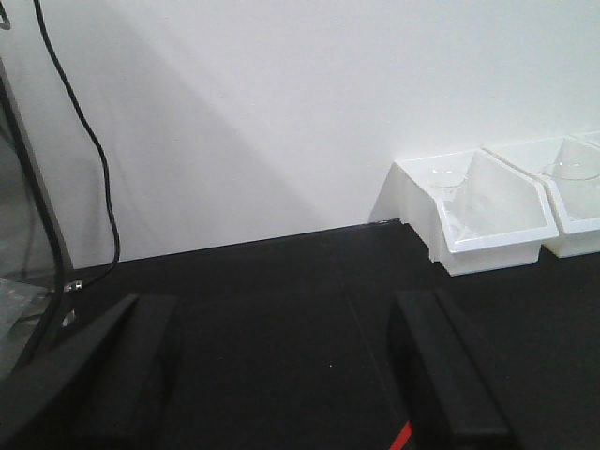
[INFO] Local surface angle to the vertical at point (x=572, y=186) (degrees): 31
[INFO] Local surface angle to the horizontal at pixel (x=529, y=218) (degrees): 73
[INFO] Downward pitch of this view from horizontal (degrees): 27
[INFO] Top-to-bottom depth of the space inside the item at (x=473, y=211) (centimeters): 10.4
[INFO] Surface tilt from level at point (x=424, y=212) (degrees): 87
